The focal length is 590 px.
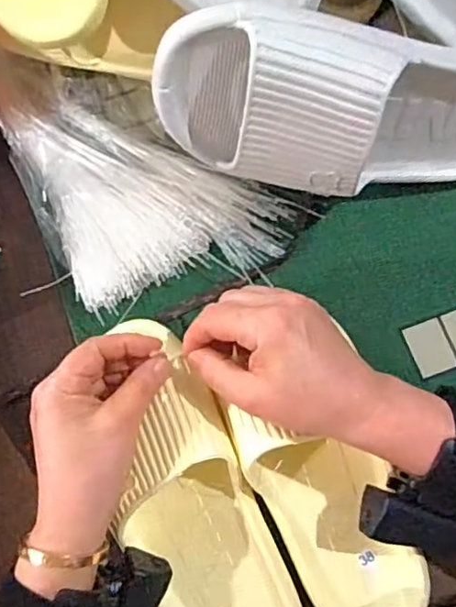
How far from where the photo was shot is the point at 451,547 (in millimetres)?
409

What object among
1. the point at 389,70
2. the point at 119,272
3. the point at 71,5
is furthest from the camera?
the point at 119,272

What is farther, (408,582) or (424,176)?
(424,176)

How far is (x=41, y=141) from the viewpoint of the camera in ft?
1.517

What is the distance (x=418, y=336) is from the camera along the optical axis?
1.456 ft

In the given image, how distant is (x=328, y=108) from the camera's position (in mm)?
358

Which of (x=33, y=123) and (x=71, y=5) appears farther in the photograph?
(x=33, y=123)

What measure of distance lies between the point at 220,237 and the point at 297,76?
5.46 inches

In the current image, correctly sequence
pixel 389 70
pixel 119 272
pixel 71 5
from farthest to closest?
pixel 119 272 > pixel 71 5 > pixel 389 70

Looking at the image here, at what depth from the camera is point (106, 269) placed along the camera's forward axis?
439 millimetres

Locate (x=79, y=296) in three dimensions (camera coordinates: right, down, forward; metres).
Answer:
(-0.111, -0.005, 0.441)

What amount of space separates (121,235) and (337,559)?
27.6 cm

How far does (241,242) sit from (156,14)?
0.591 feet

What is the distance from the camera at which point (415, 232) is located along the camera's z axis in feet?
1.528

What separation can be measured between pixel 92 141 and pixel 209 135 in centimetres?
11.0

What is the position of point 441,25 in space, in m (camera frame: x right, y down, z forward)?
(0.156, -0.202, 0.445)

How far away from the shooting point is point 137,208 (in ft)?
1.462

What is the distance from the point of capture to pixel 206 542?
1.301ft

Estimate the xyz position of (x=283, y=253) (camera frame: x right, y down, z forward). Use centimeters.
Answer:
(4.3, -3.8, 45.9)

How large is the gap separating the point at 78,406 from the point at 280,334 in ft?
0.407

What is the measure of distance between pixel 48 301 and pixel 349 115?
0.865 ft

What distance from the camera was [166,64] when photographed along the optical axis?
0.370 meters

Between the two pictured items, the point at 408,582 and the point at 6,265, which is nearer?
the point at 408,582
